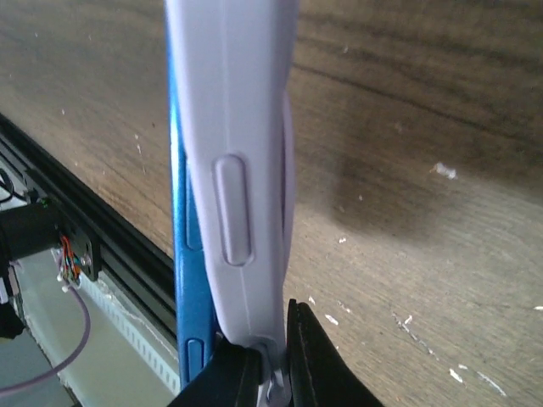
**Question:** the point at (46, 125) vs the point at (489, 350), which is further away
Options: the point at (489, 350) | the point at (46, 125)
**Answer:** the point at (46, 125)

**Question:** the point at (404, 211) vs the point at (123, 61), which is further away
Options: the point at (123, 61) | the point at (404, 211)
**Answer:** the point at (123, 61)

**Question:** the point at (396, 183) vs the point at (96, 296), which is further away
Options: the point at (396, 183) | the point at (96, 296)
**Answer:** the point at (96, 296)

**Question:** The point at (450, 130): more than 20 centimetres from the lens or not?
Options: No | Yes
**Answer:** No

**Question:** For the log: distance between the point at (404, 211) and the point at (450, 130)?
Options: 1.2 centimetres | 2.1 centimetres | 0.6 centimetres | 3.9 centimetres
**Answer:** 3.9 centimetres

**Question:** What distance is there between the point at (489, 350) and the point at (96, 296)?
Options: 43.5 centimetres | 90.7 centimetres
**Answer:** 43.5 centimetres

